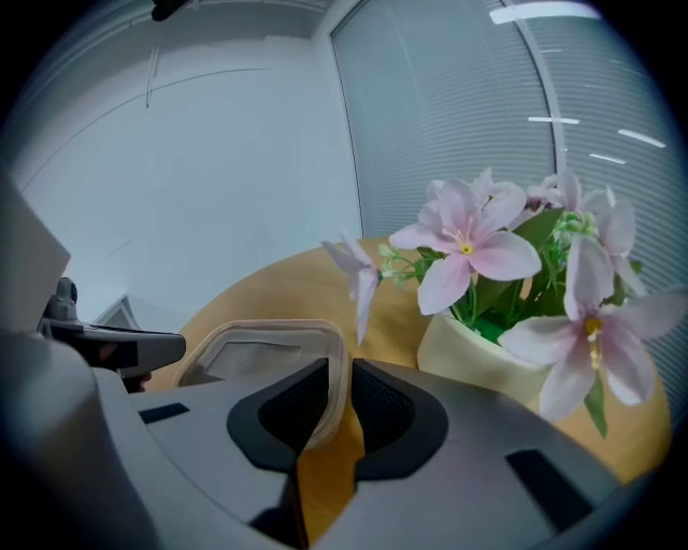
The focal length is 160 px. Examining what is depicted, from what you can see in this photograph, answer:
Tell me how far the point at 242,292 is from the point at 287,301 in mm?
162

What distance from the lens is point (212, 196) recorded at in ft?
2.648

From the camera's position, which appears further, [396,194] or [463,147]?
[396,194]

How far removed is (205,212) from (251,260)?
0.454 metres

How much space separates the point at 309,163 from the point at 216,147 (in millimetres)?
654

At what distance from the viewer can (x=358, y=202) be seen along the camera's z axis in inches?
43.58

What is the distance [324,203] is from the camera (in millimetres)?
1211

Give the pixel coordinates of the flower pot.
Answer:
(493, 353)

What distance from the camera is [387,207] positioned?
0.928 metres

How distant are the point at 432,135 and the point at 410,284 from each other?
72.3cm

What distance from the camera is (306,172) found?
3.500 feet

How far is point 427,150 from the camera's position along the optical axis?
58.8 cm

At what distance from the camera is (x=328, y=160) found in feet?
3.603

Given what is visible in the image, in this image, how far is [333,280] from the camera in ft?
1.264

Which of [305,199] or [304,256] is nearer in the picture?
[304,256]

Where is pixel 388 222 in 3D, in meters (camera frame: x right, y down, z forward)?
(0.268, -0.343, 0.972)

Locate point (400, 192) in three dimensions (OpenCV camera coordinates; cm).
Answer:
(30.0, -46.7, 81.0)
